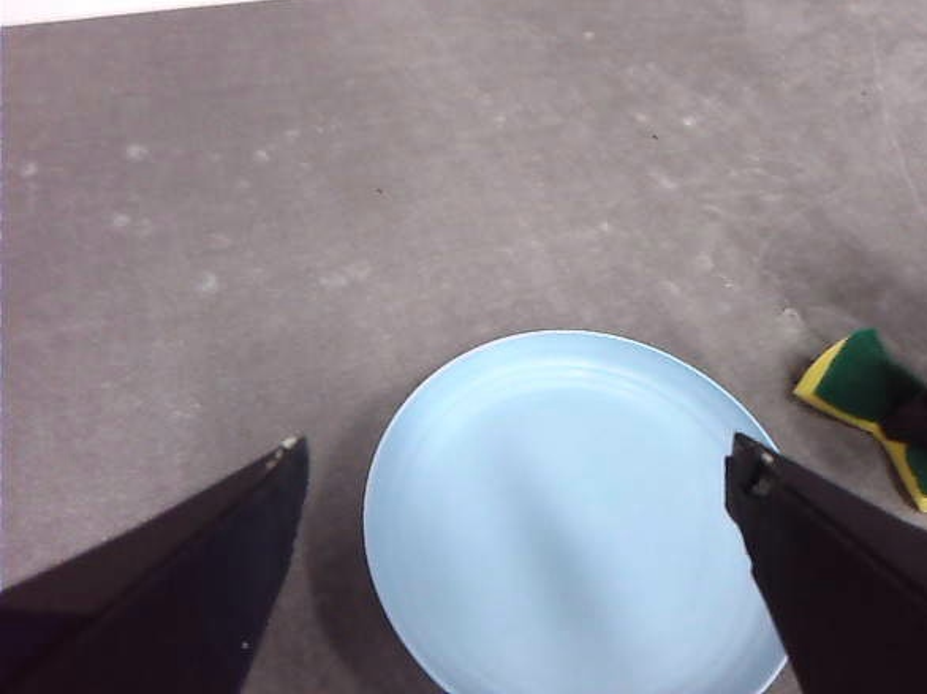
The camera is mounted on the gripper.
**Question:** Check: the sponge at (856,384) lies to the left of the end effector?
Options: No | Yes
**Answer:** No

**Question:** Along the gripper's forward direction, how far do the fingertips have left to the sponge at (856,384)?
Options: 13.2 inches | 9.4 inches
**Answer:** 9.4 inches

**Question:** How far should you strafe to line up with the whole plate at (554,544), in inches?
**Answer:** right: 0.7 inches

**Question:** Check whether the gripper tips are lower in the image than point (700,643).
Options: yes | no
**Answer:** no

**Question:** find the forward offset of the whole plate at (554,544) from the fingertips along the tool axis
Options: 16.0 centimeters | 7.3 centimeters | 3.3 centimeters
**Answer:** 16.0 centimeters

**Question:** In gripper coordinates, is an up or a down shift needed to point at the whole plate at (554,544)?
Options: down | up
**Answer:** down

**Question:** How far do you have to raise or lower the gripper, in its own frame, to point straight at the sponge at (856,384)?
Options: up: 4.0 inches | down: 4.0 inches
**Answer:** down: 4.0 inches

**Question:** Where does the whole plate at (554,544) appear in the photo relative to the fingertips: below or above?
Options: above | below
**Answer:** below

